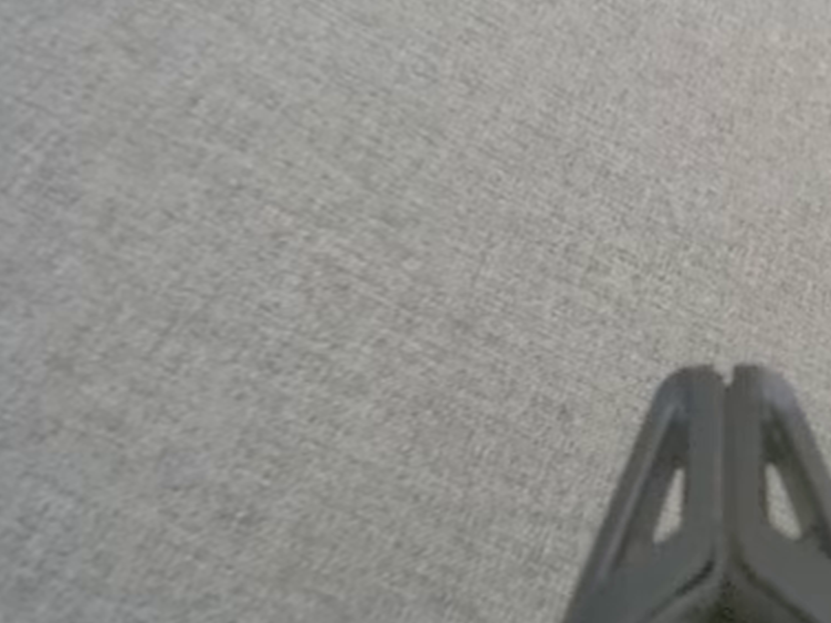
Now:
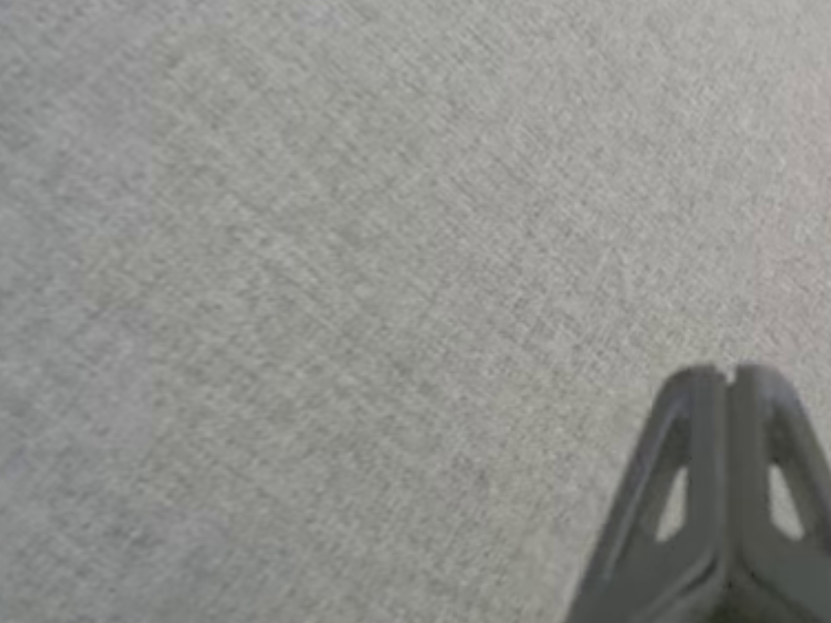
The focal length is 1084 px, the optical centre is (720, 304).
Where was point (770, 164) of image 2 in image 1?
[810, 70]
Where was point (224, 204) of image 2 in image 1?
[265, 214]
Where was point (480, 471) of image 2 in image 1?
[562, 406]
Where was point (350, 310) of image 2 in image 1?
[403, 284]
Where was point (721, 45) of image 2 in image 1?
out of view
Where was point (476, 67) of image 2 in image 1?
[484, 44]
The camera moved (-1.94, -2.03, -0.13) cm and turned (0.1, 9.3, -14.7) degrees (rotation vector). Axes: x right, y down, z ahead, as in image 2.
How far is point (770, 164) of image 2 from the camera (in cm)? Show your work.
In image 1: (810, 70)
Lens distortion: small
Corrected for the turn = (810, 70) rotated by (-0.1, -9.3, 14.7) degrees = (692, 81)
Shift in y = 81 - 164 = -83 px
Pixels from centre = 81 - 304 = -223 px
Depth = (focal length · move down - pixels from centre · move ahead) / shift = (1084 · (-2.03) - (-223) · (-0.13)) / (-83) = (-2200.52 - 28.99) / (-83) = -2229.51 / (-83) = 26.9 cm
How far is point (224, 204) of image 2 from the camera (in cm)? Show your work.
In image 1: (265, 214)
Lens distortion: small
Corrected for the turn = (265, 214) rotated by (-0.1, -9.3, 14.7) degrees = (85, 63)
Shift in y = 63 - 204 = -141 px
Pixels from centre = 63 - 304 = -241 px
Depth = (focal length · move down - pixels from centre · move ahead) / shift = (1084 · (-2.03) - (-241) · (-0.13)) / (-141) = (-2200.52 - 31.33) / (-141) = -2231.85 / (-141) = 15.8 cm
